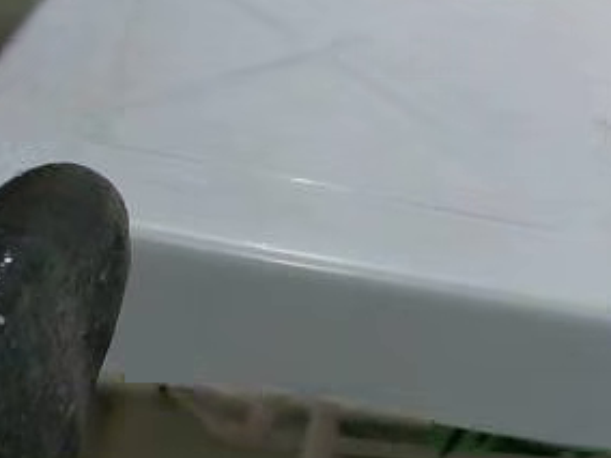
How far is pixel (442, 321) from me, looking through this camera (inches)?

Roughly 8.8 inches

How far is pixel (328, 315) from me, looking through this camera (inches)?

Roughly 8.6 inches

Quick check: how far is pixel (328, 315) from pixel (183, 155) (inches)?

Roughly 2.4 inches

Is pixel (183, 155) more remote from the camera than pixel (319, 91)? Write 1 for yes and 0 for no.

0

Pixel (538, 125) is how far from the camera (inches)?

Roughly 12.7 inches

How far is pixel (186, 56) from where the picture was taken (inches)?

Roughly 11.9 inches

